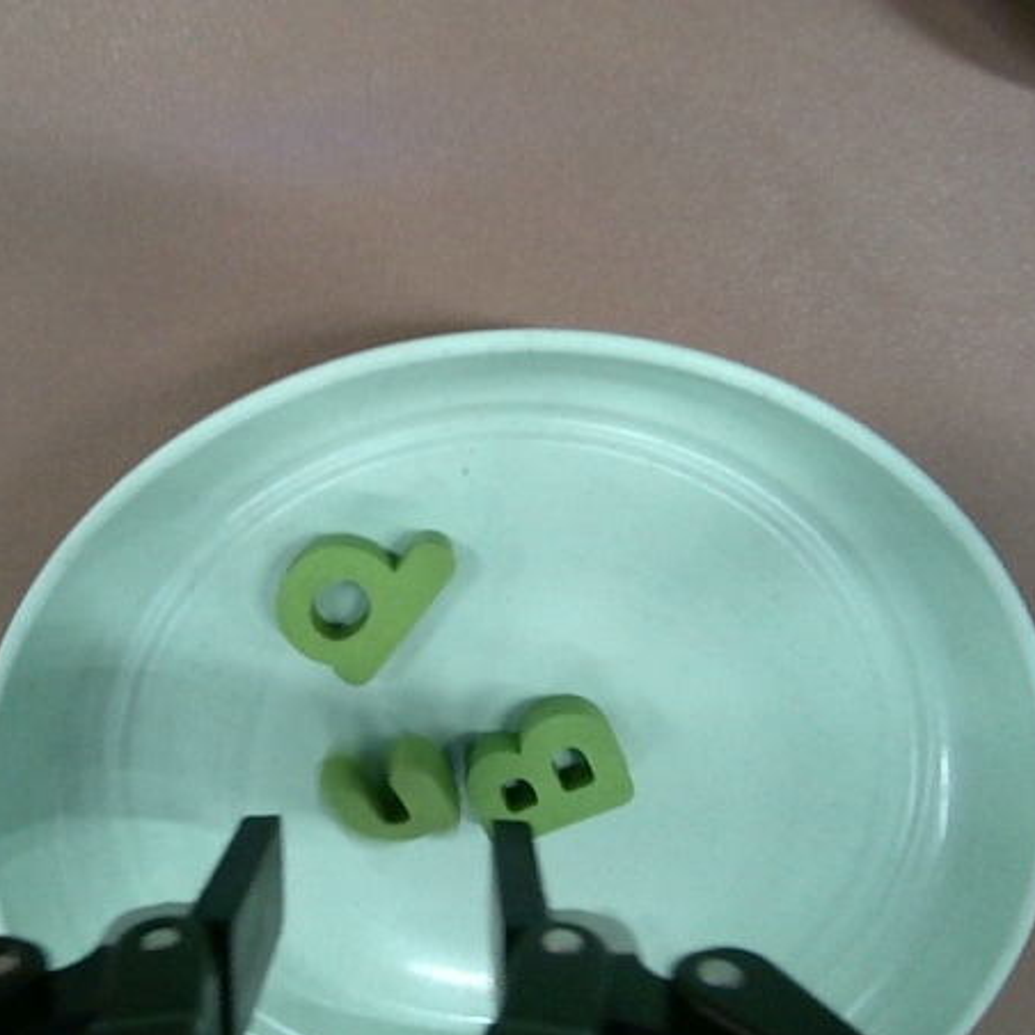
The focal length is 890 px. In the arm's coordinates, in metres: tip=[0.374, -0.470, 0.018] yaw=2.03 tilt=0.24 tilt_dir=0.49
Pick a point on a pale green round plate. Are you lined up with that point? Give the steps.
Pale green round plate: at (843, 573)
Spot straight below the gripper: (387, 843)
Offset right in the picture ~ 0.084 m
Offset up in the picture ~ 0.057 m
Picture right, in the arm's axes = (cos(yaw), sin(yaw)) = (cos(2.03), sin(2.03)) = (-0.443, 0.896)
Picture up, in the arm's axes = (-sin(yaw), cos(yaw)) = (-0.896, -0.443)
Move = offset right * picture right + offset up * picture up = 0.084 * (-0.443, 0.896) + 0.057 * (-0.896, -0.443) = (-0.088, 0.050) m
Target = tip + move = (0.374, -0.470) + (-0.088, 0.050) = (0.286, -0.420) m
Length of the move = sqrt((-0.088)**2 + 0.050**2) = 0.101 m
Lined up (within 0.02 m)? 0.101 >= 0.02, so no
